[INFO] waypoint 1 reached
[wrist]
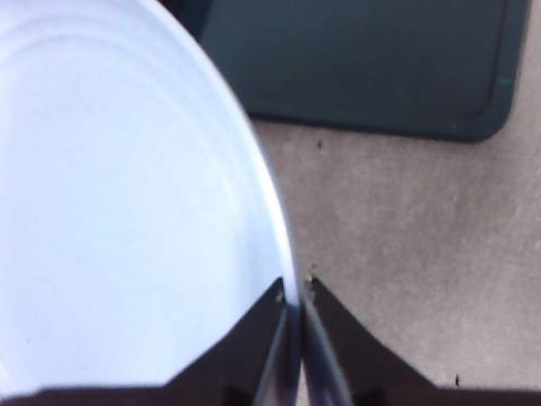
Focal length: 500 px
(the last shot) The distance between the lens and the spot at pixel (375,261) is 11.8 inches.
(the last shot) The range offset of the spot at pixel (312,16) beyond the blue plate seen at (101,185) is 7.2 inches.
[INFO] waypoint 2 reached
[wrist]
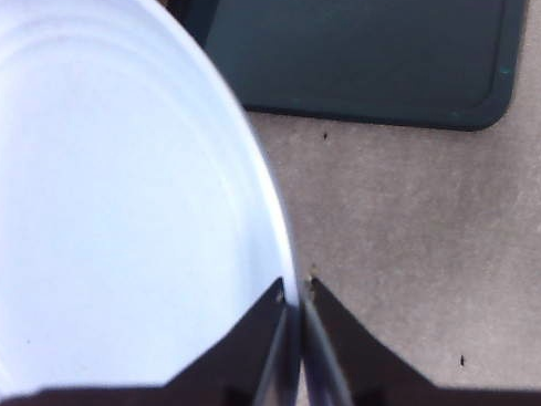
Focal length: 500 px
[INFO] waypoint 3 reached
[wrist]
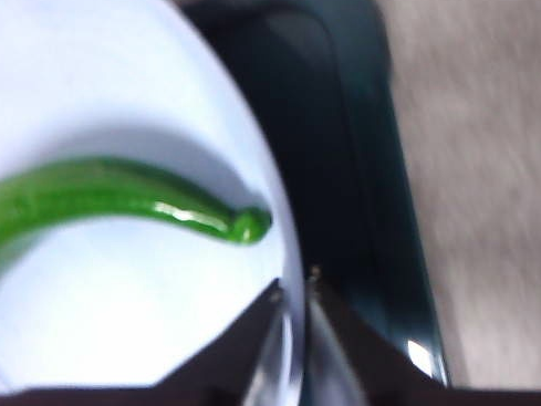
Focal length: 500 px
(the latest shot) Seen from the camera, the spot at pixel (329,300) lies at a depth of 4.5 inches.
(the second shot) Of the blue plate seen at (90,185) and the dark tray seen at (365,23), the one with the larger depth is the dark tray.
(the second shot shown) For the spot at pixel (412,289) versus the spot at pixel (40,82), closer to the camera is the spot at pixel (40,82).
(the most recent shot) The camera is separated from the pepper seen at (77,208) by 5.8 inches.
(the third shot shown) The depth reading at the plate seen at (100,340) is 7.0 inches.
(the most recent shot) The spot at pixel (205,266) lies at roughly 6.0 inches from the camera.
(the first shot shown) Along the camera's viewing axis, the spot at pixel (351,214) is 12.2 inches out.
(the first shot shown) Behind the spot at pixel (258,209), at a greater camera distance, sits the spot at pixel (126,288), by 1.2 inches.
